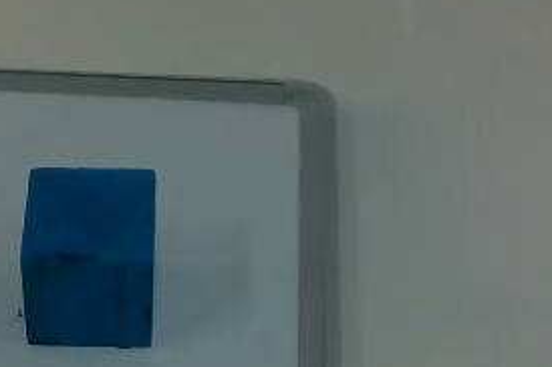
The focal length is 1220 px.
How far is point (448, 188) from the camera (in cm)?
53.7
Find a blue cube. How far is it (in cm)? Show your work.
Location: (91, 216)
Opposite edges: (85, 344), (89, 169)
Size in pixels = sqrt((89 - 85)^2 + (344 - 169)^2) = 175 px
Actual size ≈ 6.7 cm
Distance = focal length * actual size / size in pixels = 1220 * 6.7 / 175 = 46.7 cm
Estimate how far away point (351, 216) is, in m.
0.526
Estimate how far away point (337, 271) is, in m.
0.504
